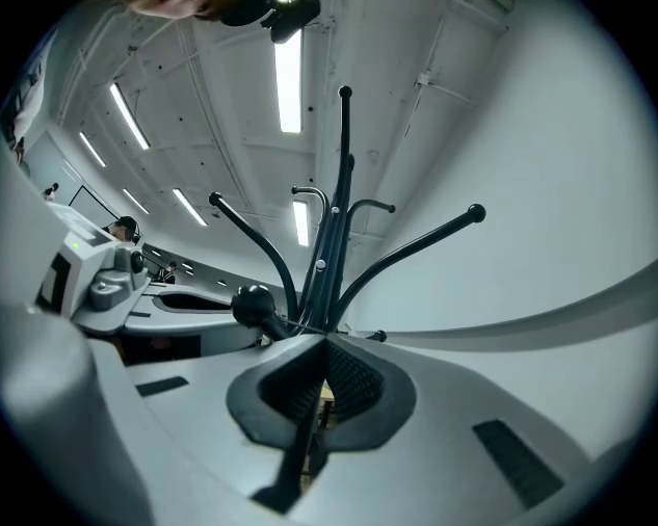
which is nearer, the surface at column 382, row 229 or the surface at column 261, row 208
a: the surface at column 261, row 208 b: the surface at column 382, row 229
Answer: b
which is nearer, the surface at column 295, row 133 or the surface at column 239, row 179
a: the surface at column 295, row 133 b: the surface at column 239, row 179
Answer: a
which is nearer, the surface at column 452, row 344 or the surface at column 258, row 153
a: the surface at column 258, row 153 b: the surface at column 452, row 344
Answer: b
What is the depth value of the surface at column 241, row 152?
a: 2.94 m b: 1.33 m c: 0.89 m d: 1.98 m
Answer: d
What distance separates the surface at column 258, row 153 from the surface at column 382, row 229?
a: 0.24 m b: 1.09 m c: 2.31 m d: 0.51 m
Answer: c
